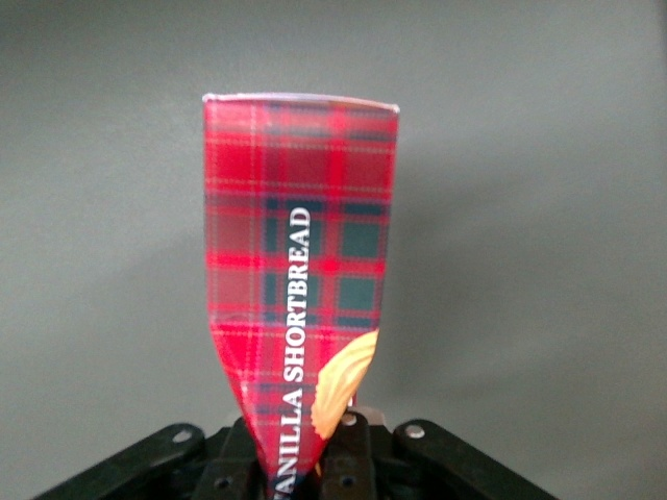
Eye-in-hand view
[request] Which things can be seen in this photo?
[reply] a shortbread box and black gripper fingers
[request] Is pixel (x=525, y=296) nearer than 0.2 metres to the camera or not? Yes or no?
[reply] No.
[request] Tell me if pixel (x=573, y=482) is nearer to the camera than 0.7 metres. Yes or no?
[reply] Yes.
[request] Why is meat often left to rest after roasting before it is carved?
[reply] Resting helps the meat keep more of its juices when it is cut.
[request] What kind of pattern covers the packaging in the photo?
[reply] It has a tartan plaid pattern.
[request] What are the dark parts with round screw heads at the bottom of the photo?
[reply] gripper fingers
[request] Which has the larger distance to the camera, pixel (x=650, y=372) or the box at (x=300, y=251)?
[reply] Pixel (x=650, y=372).
